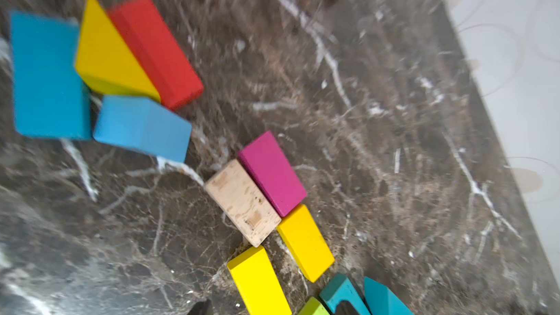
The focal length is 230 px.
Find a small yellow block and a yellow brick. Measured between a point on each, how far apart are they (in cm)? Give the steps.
Small yellow block: at (298, 229), depth ≈ 19.3 cm
Yellow brick: at (108, 68), depth ≈ 12.5 cm
Difference in the image plane ≈ 14.6 cm
Depth difference = 19.3 - 12.5 = 6.8 cm
Distance = √(difference in the image plane² + depth difference²) = √(14.6² + 6.8²) = 16.1 cm
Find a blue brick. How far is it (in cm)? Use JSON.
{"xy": [51, 94], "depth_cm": 12.6}
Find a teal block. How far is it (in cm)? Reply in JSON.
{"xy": [391, 314], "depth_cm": 21.6}
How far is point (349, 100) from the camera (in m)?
0.229
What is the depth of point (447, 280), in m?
0.300
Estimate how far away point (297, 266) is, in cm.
20.9
